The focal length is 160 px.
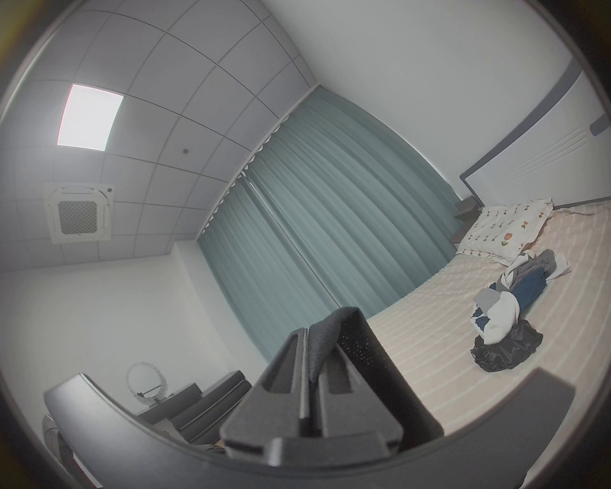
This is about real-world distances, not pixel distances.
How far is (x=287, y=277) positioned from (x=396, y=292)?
127.2cm

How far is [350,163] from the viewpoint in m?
1.645

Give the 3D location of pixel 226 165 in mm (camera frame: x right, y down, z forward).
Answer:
(-1105, -1117, 2064)

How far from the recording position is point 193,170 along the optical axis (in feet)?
5.726

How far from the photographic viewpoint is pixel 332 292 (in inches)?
71.21

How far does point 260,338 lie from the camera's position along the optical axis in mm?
2313

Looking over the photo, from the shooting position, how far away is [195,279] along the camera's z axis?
7.784ft

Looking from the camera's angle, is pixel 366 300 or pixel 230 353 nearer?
pixel 366 300

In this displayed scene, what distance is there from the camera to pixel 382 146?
1493 mm

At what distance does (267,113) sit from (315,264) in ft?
6.574

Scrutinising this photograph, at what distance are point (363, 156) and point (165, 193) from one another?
2.466 m

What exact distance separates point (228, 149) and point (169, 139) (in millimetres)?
769

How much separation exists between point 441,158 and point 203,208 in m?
3.144

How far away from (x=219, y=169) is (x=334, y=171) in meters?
1.576

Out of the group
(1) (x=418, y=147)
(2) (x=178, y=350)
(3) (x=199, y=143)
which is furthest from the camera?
(2) (x=178, y=350)

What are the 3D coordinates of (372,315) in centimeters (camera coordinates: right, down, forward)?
(73.3, 75.9, 162.3)

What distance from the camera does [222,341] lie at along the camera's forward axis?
6.722 ft

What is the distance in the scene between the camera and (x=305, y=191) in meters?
1.881

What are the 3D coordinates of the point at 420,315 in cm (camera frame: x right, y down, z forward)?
(68.5, 41.8, 80.6)

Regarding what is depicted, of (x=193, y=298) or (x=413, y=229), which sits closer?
(x=413, y=229)

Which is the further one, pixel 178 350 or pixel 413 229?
pixel 178 350

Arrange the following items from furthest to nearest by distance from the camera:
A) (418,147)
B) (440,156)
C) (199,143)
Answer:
(199,143) → (418,147) → (440,156)

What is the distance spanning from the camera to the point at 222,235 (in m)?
2.533
